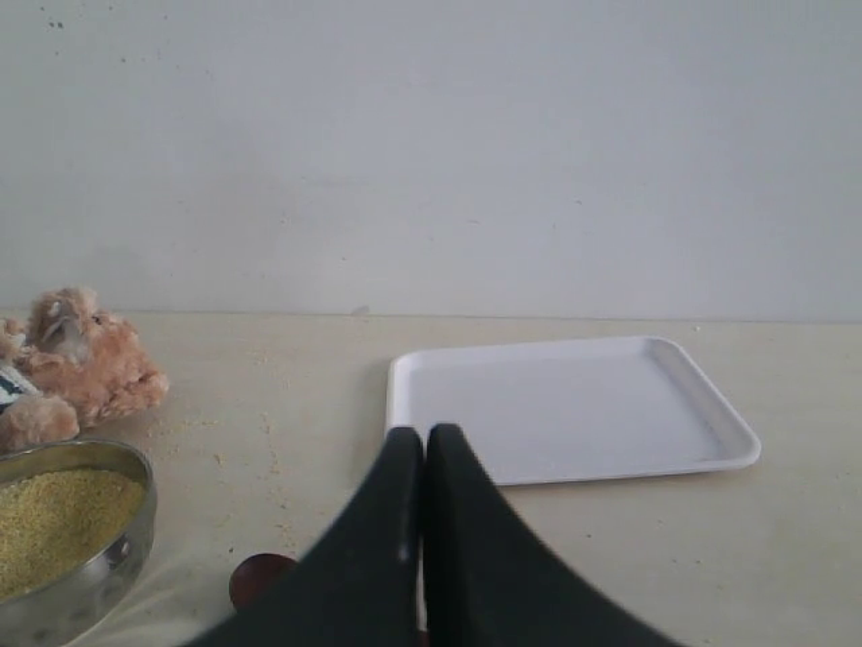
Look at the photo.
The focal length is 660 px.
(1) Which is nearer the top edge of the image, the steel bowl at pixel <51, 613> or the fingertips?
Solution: The fingertips
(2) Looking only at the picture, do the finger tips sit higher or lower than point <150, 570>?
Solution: Higher
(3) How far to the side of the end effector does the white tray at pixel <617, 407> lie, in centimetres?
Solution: 15.7 centimetres right
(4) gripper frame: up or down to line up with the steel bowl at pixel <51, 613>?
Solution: Down
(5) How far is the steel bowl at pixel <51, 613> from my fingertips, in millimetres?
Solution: About 293 millimetres
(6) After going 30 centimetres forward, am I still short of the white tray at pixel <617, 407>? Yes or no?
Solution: Yes
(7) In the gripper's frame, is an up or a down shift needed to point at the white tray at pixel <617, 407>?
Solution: Down
